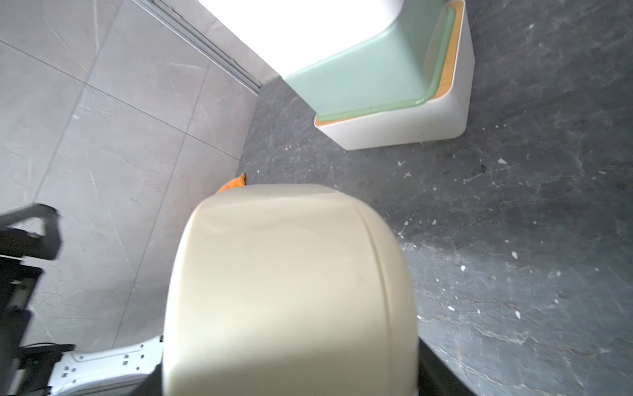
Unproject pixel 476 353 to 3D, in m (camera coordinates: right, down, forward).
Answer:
(0.188, 0.158, 0.242)

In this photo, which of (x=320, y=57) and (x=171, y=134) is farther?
(x=171, y=134)

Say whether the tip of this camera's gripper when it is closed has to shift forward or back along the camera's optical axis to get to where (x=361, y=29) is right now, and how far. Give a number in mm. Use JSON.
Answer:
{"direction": "forward", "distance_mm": 108}

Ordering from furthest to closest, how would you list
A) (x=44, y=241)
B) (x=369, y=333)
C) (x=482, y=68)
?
(x=482, y=68) → (x=44, y=241) → (x=369, y=333)

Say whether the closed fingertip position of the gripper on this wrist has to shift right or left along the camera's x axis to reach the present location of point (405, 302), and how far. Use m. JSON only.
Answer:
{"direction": "right", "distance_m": 0.027}

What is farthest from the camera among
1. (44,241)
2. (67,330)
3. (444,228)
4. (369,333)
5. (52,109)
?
(67,330)

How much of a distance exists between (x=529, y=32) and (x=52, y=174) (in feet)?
3.096

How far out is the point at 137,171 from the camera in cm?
64.6

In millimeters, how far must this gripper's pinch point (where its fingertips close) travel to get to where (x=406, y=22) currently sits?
248

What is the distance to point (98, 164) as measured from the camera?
0.586 m

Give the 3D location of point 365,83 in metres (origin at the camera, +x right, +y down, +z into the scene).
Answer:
(0.072, -0.128, 0.265)

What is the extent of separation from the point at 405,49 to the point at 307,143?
339 mm

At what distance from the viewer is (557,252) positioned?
0.222 m

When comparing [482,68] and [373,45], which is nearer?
[373,45]

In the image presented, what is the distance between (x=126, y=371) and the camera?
1.330 feet

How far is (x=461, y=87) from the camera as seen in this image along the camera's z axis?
27.5 cm

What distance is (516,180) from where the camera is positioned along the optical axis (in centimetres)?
25.8

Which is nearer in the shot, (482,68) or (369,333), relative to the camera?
(369,333)

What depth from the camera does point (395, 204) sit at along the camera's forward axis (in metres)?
0.350

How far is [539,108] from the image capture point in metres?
0.261

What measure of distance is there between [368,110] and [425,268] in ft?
0.708

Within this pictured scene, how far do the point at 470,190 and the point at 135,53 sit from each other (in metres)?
0.862

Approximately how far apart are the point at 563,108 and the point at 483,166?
0.293ft

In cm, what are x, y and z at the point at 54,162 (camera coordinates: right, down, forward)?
(-60.3, -8.2, 53.3)

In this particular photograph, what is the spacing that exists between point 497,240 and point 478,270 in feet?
0.127

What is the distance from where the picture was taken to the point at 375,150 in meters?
0.403

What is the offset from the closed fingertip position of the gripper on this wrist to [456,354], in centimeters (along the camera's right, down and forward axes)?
(17.2, 11.5, 15.8)
